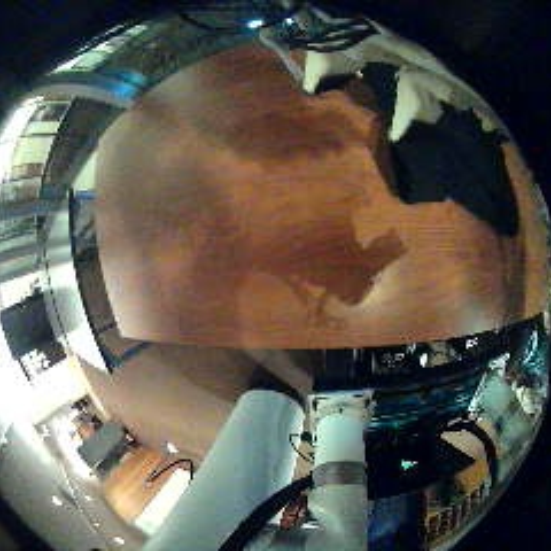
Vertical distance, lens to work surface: 214 mm
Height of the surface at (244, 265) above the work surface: 0 mm
